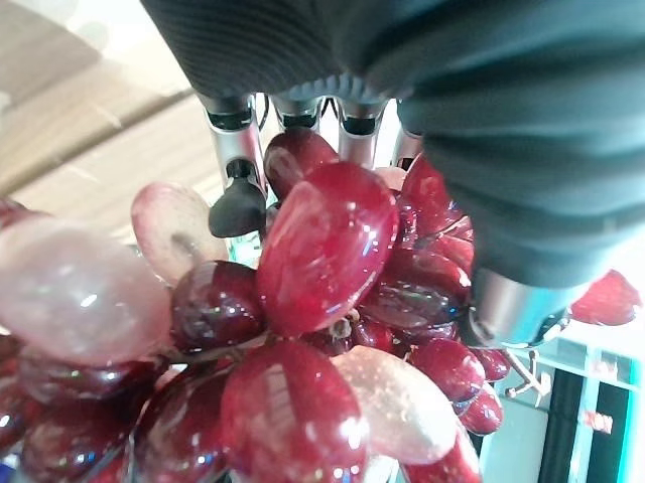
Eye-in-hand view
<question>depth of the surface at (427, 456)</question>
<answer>74mm</answer>
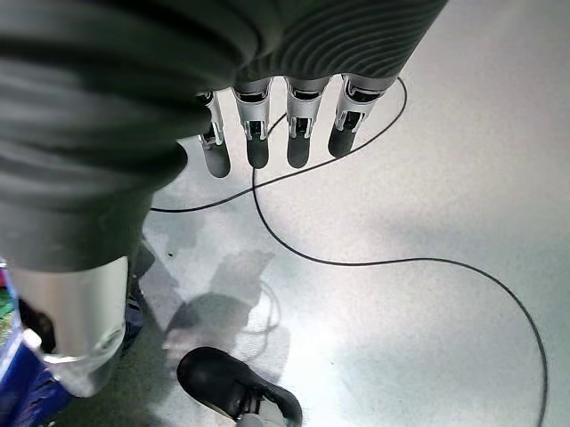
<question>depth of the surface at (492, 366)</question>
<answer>484mm</answer>
